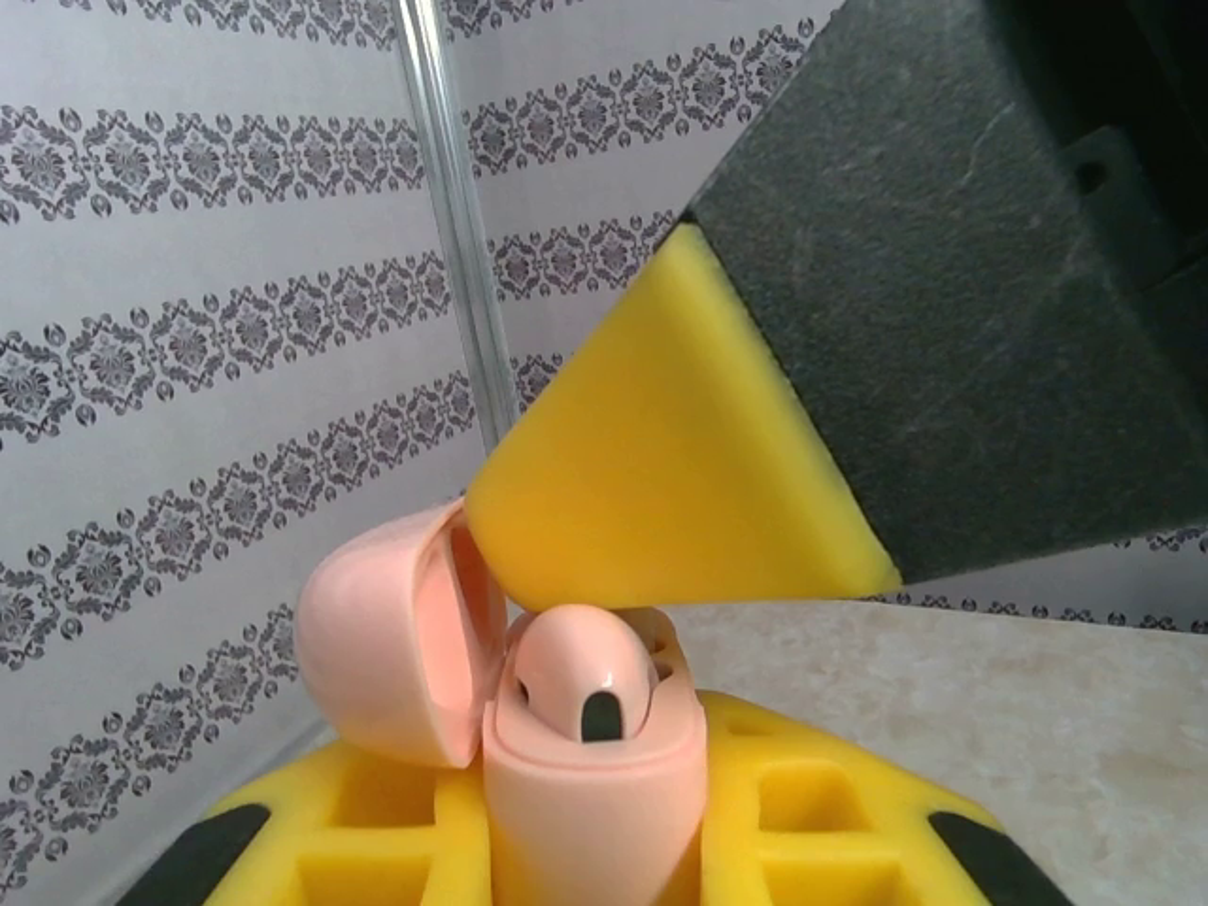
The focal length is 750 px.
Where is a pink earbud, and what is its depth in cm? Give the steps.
Location: (586, 669)
Opposite edges: (514, 672), (655, 672)
Size in pixels = 655 - 514 = 141 px
True size ≈ 1.3 cm
Depth = focal length * true size / size in pixels = 750 * 1.3 / 141 = 6.9 cm
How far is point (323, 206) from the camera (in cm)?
68.3
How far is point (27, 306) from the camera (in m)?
0.477
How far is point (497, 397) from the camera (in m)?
0.878
